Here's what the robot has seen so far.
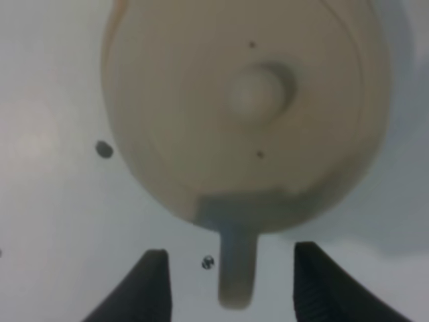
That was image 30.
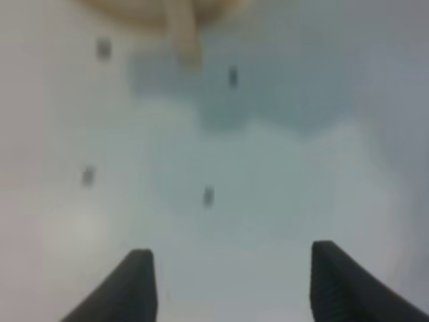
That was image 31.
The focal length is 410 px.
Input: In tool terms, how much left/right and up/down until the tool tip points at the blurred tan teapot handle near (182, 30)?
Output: Left: 0.6 in, up: 2.1 in.
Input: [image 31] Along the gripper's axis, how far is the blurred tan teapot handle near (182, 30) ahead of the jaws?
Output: 4.9 in.
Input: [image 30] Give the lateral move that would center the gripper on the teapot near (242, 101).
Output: Right: 0.4 in.
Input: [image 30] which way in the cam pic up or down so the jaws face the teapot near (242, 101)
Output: Up.
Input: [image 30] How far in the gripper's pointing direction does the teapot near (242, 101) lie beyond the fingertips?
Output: 2.7 in.
